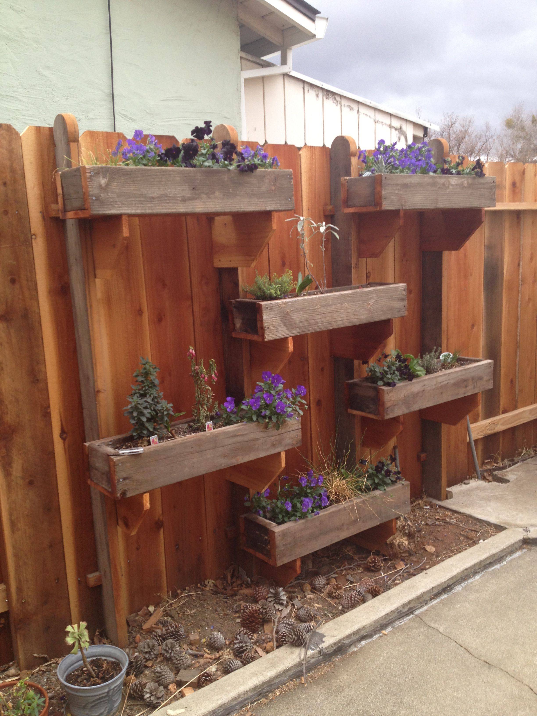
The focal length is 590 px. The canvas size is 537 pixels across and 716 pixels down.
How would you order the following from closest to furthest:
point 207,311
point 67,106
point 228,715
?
point 228,715, point 207,311, point 67,106

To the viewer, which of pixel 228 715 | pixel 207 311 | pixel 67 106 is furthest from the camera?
pixel 67 106

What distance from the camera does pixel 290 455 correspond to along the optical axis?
3.15 m

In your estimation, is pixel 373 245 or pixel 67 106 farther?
pixel 67 106

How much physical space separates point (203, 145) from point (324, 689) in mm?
2118

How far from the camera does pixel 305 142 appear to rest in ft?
19.9

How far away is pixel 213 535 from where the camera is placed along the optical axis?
2904 millimetres

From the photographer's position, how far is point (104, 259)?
2203 millimetres

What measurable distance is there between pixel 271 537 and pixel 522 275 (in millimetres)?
2960

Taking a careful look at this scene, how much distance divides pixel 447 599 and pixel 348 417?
102cm

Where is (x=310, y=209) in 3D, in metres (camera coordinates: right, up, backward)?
(0.22, 0.76, -3.03)

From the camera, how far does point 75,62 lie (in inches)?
155

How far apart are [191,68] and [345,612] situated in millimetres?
3961

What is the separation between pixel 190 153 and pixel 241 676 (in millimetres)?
1962

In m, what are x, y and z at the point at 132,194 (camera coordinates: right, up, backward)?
(-0.46, 0.56, -2.01)

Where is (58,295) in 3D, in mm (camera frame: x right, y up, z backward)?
(-817, 242, -2305)

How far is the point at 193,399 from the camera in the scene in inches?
107

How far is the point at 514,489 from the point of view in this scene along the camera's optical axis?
13.2 feet

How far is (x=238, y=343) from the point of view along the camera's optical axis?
2715 millimetres

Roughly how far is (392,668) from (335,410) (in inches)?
53.2

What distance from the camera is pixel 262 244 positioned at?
8.10 feet

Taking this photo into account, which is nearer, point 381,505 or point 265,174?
point 265,174

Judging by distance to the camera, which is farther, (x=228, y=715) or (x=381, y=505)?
(x=381, y=505)
